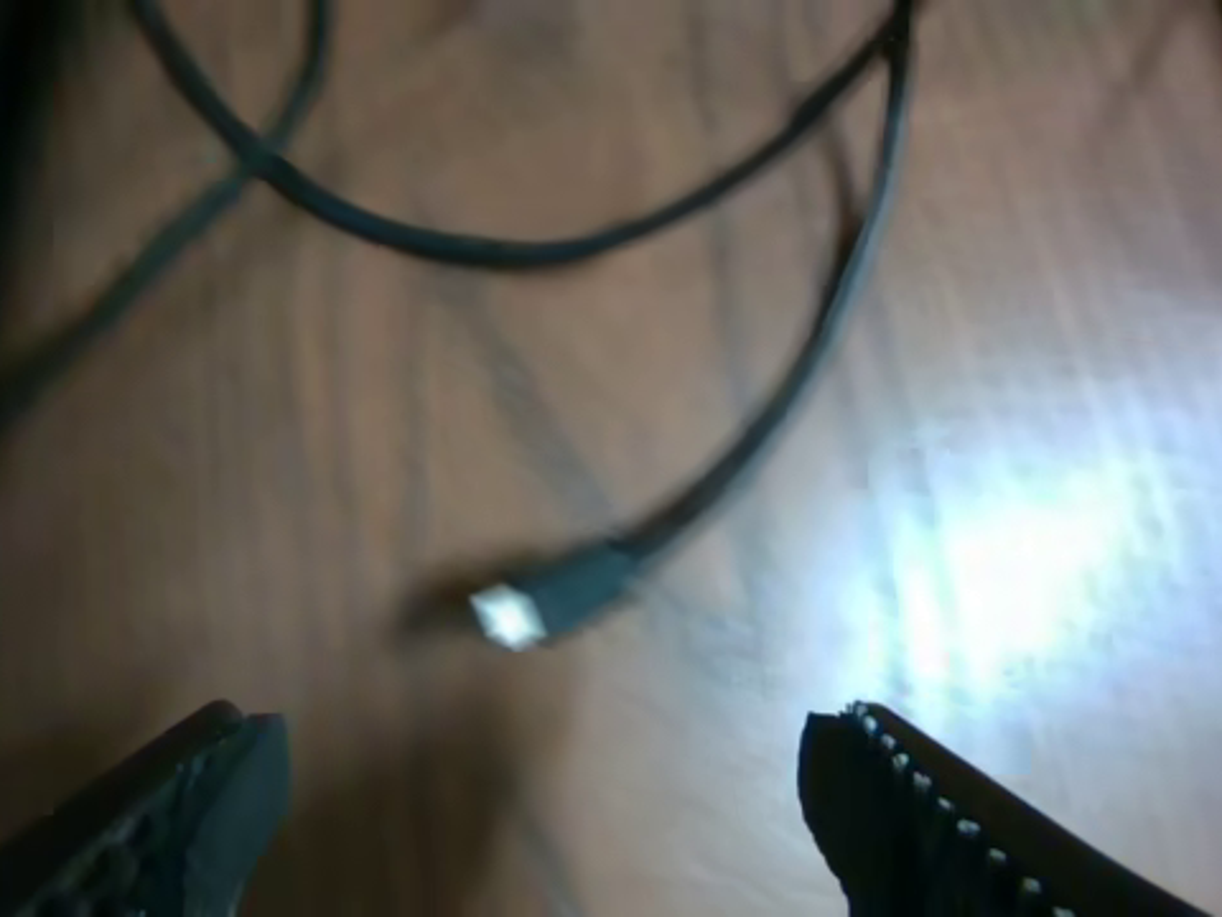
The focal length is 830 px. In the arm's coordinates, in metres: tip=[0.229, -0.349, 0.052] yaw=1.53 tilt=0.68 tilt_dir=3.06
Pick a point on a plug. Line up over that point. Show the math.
Plug: pixel (540, 607)
Spot straight below the gripper: (532, 712)
Offset right in the image ~ 0.002 m
Offset up in the image ~ 0.019 m
Image right, in the arm's axes = (cos(yaw), sin(yaw)) = (cos(1.53), sin(1.53)) = (0.041, 0.999)
Image up, in the arm's axes = (-sin(yaw), cos(yaw)) = (-0.999, 0.041)
Move = offset right * image right + offset up * image up = 0.002 * (0.041, 0.999) + 0.019 * (-0.999, 0.041) = (-0.019, 0.003) m
Goal = tip + move = (0.229, -0.349) + (-0.019, 0.003) = (0.210, -0.346) m
Length of the move = sqrt((-0.019)**2 + 0.003**2) = 0.019 m
Lined up to begin with (within 0.02 m)? 0.019 < 0.02, so yes
